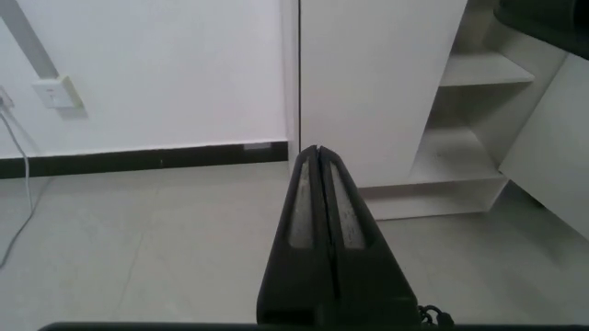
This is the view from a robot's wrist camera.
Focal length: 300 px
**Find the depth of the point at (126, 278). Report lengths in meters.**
The camera depth at the point at (126, 278) is 0.706 meters.

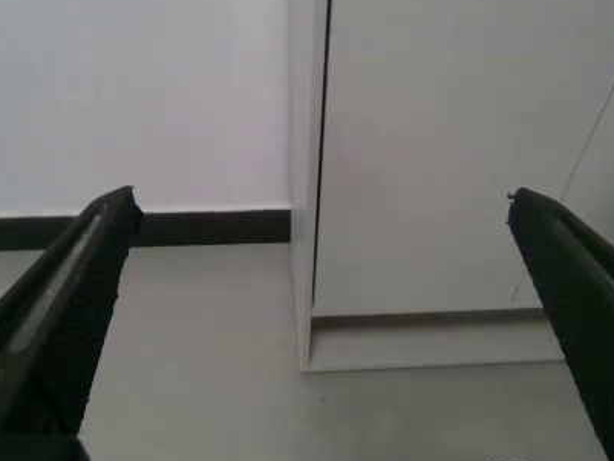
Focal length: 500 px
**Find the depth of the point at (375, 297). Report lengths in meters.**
The camera depth at the point at (375, 297) is 0.636 meters.

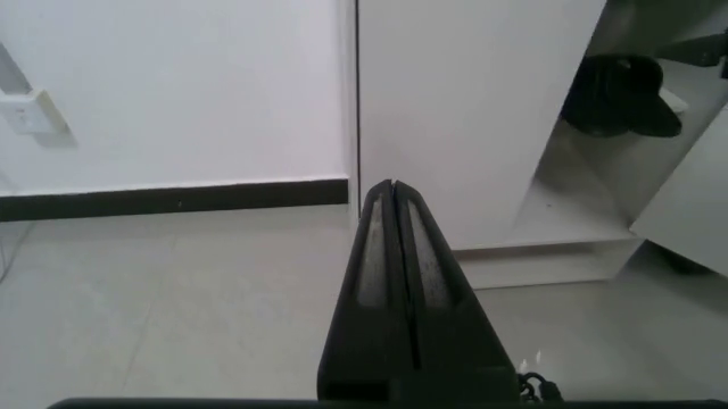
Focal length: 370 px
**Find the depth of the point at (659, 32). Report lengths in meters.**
The camera depth at the point at (659, 32) is 0.608 meters.

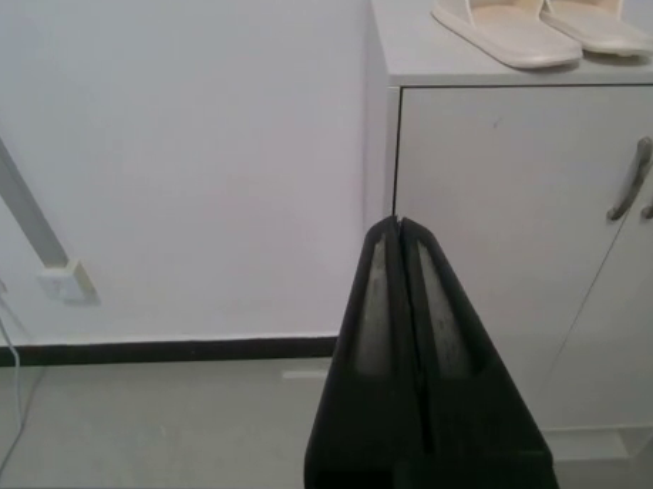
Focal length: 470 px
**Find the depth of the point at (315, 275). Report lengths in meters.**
The camera depth at the point at (315, 275) is 0.967 meters.

